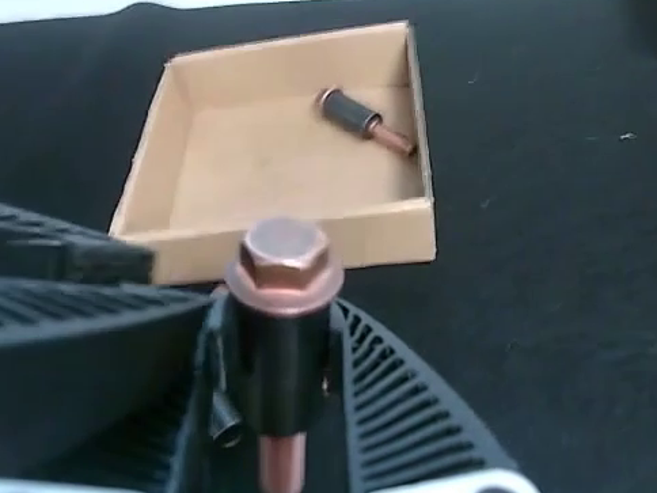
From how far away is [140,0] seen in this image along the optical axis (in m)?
0.50

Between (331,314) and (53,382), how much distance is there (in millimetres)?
61

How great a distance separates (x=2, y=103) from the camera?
0.47 m

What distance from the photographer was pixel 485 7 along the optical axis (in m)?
0.44

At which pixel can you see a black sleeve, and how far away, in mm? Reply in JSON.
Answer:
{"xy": [280, 371], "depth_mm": 123}

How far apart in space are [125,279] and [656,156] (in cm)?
29.6

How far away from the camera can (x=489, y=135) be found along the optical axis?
357mm

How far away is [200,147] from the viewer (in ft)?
1.27

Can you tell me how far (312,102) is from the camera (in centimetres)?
39.4

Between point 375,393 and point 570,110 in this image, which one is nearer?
point 375,393

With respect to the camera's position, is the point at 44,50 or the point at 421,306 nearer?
the point at 421,306

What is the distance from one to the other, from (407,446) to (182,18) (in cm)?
48.3

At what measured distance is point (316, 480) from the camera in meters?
0.25

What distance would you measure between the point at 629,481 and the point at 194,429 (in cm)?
19.6

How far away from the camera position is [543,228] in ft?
1.01

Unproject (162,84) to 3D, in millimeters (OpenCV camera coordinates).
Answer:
(-101, -98, 366)

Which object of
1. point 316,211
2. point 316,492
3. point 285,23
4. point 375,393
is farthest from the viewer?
point 285,23

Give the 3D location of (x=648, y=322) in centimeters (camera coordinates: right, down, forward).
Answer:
(13.4, 3.2, 27.0)
